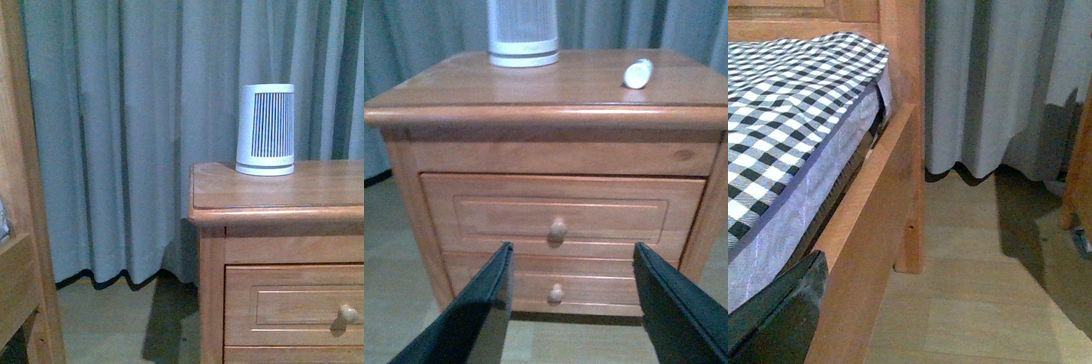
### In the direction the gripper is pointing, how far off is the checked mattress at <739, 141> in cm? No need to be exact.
15 centimetres.

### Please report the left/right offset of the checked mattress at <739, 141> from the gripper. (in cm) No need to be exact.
Left 15 centimetres.

